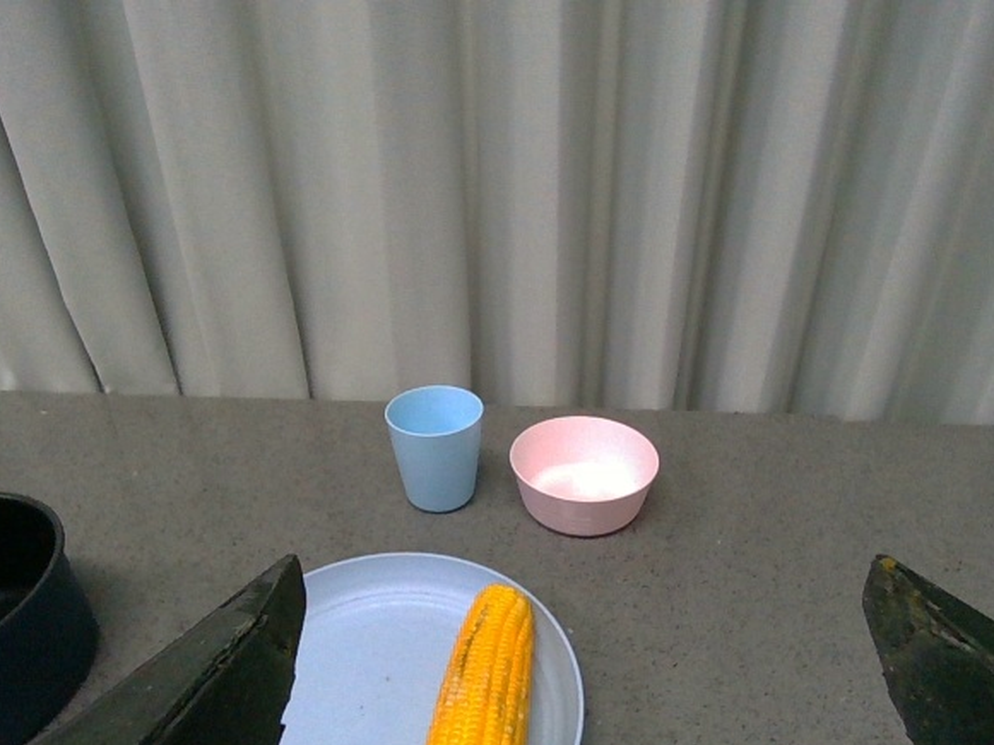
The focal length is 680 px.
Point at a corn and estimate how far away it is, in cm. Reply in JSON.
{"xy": [478, 703], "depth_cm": 34.3}
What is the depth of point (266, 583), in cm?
8.9
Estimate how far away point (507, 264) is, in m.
0.662
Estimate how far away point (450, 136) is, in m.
0.598
